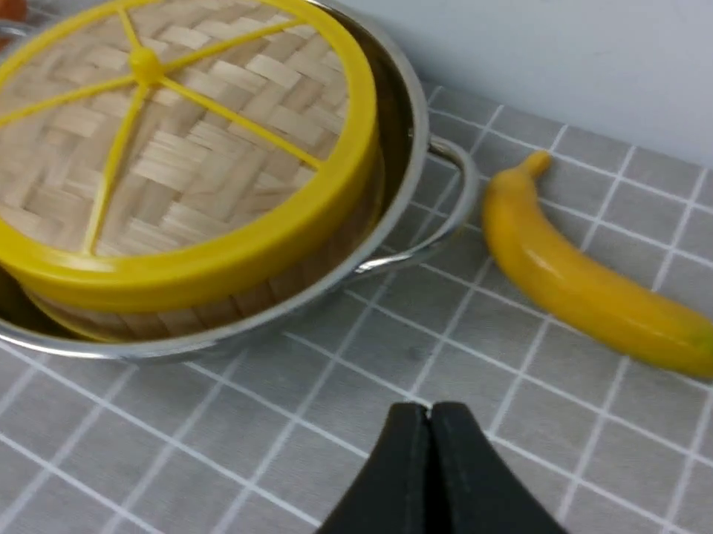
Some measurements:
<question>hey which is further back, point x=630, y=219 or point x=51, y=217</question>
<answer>point x=630, y=219</answer>
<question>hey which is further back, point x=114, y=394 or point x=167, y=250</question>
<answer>point x=114, y=394</answer>
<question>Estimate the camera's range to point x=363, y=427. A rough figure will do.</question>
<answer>0.36 m</answer>
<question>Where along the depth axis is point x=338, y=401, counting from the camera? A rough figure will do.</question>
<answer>0.36 m</answer>
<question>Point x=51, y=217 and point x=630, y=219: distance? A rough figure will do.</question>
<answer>0.33 m</answer>
